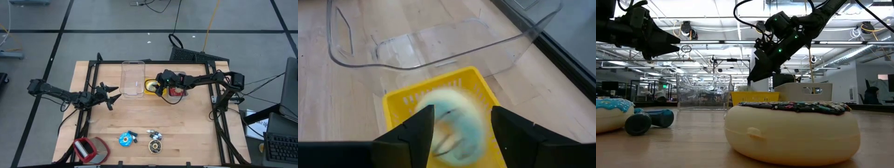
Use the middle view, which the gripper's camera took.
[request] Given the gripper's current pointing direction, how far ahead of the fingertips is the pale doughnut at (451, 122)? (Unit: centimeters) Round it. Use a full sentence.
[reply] Moving straight along its axis, the tool tip reaches the level of the pale doughnut at (451, 122) after 2 centimeters.
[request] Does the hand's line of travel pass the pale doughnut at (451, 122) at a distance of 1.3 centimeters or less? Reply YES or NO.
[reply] NO
